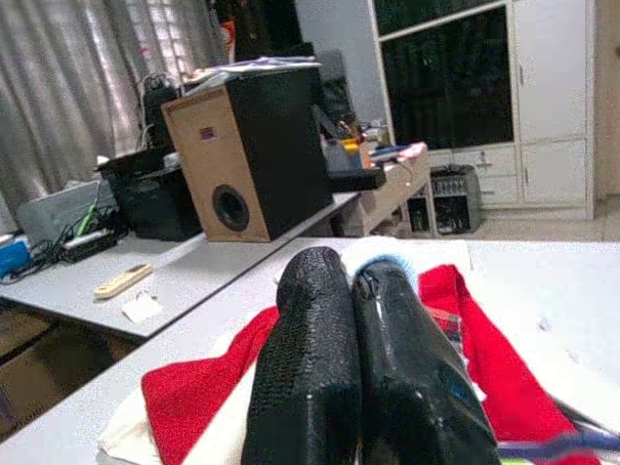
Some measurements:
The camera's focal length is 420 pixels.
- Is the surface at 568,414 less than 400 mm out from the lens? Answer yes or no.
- yes
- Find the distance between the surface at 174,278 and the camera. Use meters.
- 0.854 m.
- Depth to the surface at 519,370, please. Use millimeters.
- 334 mm from the camera.
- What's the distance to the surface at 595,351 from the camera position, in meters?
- Depth: 0.404 m.
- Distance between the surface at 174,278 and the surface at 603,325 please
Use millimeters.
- approx 728 mm
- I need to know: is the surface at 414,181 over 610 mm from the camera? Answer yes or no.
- yes
